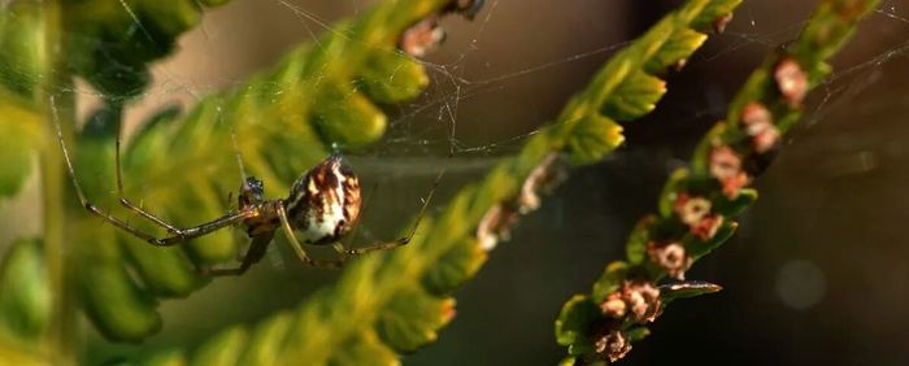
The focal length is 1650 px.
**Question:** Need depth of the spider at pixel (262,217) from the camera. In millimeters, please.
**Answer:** Looks like 75 millimeters.

